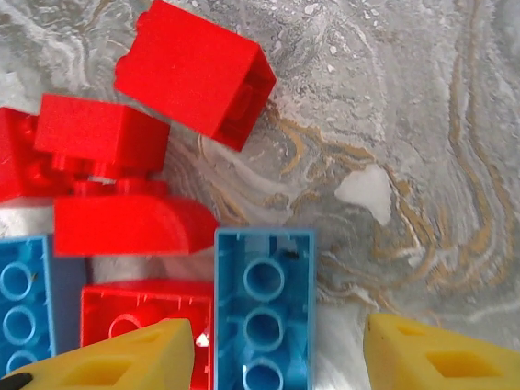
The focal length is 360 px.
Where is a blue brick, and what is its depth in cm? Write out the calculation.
Position in the image: (265, 267)
Endpoints: (215, 322), (315, 322)
Size in the image = 315 − 215 = 100 px
Actual size ≈ 3.1 cm
Distance = focal length × actual size ÷ size in the image = 360 × 3.1 ÷ 100 = 11.2 cm
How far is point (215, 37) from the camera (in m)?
0.107
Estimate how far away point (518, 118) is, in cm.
12.2
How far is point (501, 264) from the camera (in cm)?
12.2
